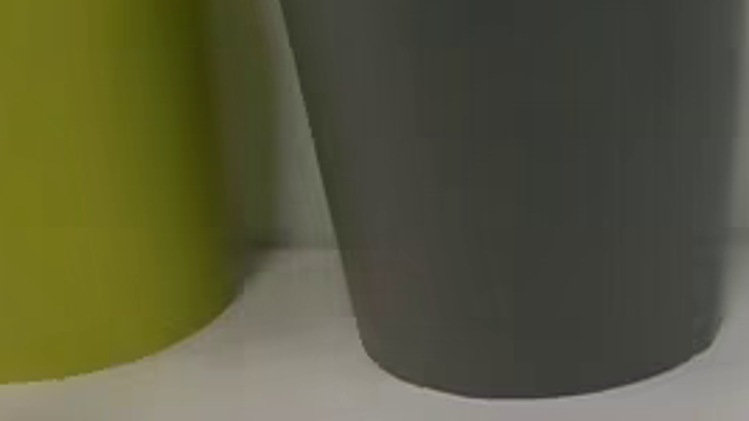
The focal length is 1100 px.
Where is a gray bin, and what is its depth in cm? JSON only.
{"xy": [517, 37], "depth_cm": 36.3}
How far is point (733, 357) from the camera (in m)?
0.429
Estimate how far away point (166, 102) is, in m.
0.479
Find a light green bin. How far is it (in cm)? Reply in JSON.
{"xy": [49, 37], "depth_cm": 43.9}
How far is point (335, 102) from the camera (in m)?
0.408
